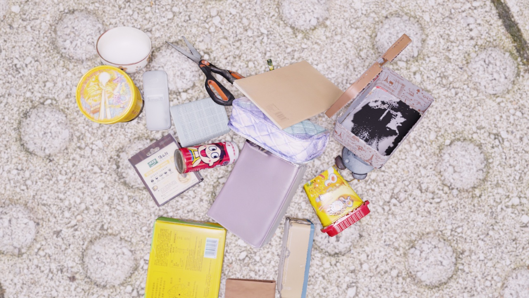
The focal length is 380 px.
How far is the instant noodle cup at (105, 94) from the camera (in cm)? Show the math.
Opposite edges: (75, 95), (141, 95)
True size ≈ 14.2 cm
Size in the image = 141 - 75 = 66 px
Distance = focal length * true size / size in the image = 380 * 14.2 / 66 = 81.8 cm
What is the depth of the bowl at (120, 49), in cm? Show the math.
Opposite edges: (96, 48), (151, 48)
True size ≈ 12.3 cm
Size in the image = 151 - 96 = 55 px
Distance = focal length * true size / size in the image = 380 * 12.3 / 55 = 85.0 cm
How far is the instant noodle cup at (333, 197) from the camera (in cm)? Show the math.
Opposite edges: (318, 175), (350, 225)
True size ≈ 13.1 cm
Size in the image = sqrt((350 - 318)^2 + (225 - 175)^2) = 59 px
Distance = focal length * true size / size in the image = 380 * 13.1 / 59 = 84.4 cm
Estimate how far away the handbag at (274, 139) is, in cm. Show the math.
Opposite edges: (230, 115), (324, 149)
True size ≈ 20.7 cm
Size in the image = sqrt((324 - 230)^2 + (149 - 115)^2) = 100 px
Distance = focal length * true size / size in the image = 380 * 20.7 / 100 = 78.7 cm
